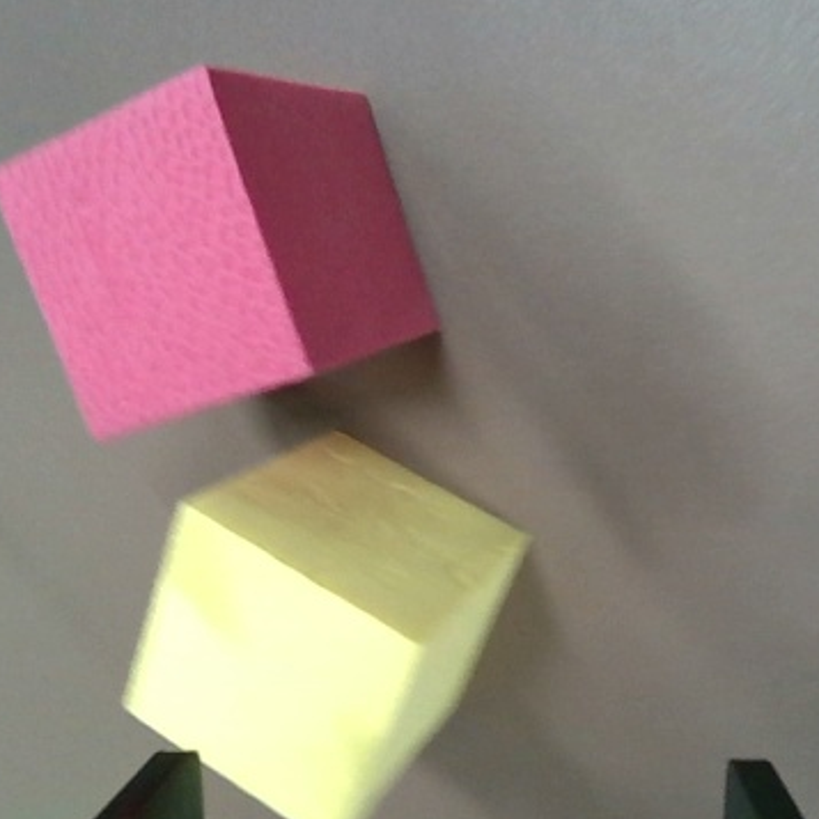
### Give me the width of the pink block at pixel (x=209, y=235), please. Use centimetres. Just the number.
8.1

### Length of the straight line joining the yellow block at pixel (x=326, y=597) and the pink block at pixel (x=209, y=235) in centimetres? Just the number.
7.4

